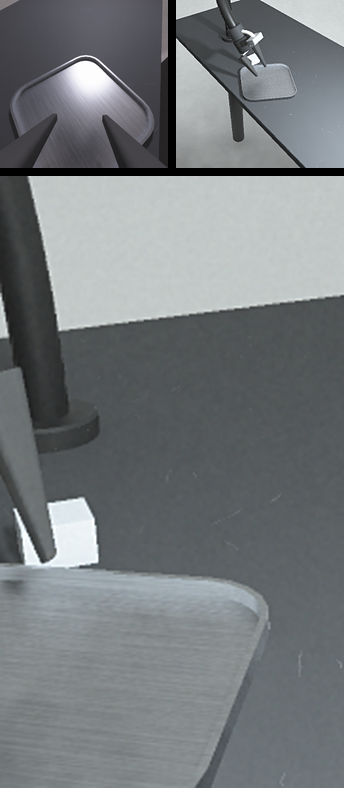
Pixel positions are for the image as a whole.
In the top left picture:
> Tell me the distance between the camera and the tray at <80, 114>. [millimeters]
182 mm
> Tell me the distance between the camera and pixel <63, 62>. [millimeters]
252 mm
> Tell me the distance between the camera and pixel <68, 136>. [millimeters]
163 mm
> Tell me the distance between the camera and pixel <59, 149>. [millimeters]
155 mm
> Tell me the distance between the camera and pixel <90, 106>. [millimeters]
190 mm
